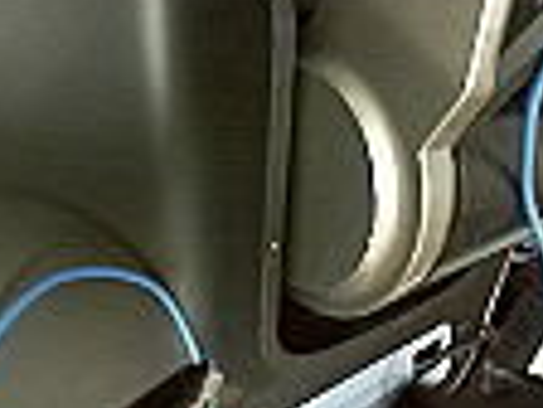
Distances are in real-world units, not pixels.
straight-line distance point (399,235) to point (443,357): 25.7 centimetres
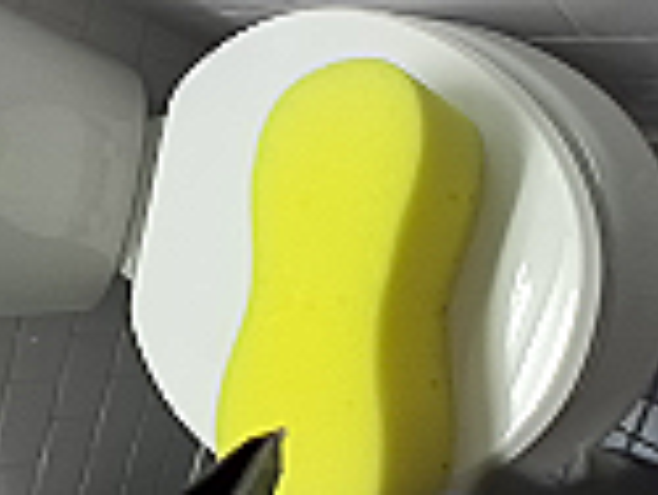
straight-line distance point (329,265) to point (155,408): 86.0 centimetres
